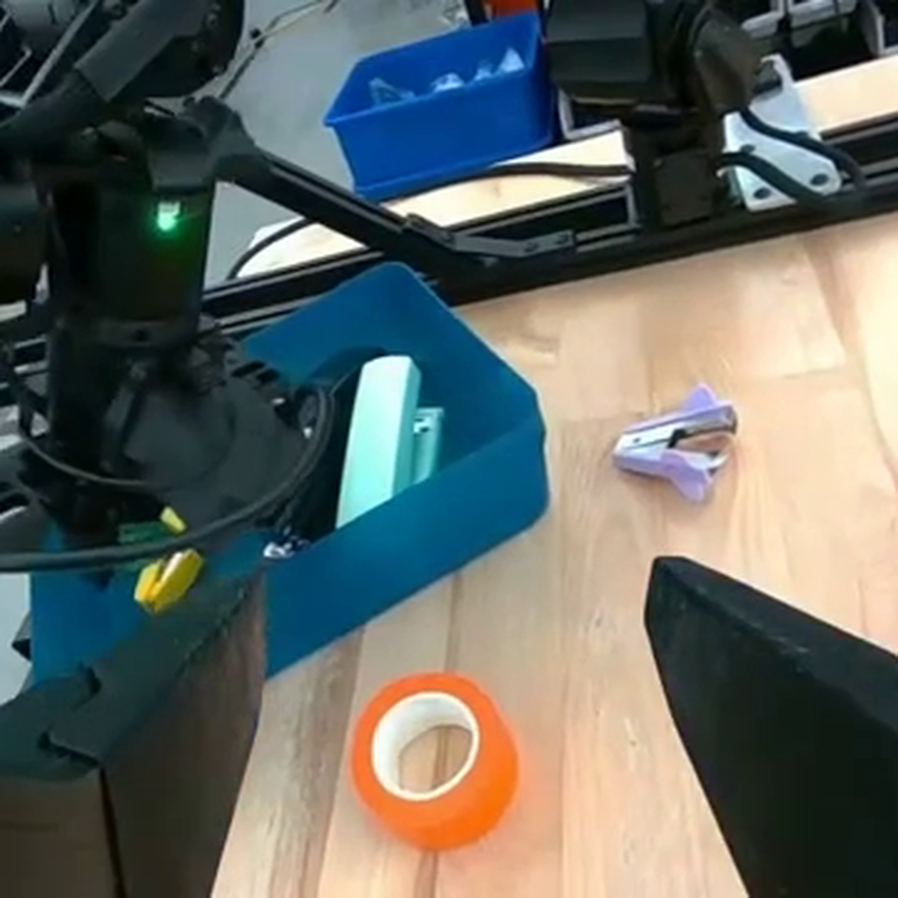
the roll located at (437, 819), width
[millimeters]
My estimate is 66mm.
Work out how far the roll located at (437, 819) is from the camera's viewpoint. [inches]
I'd say 11.3in.
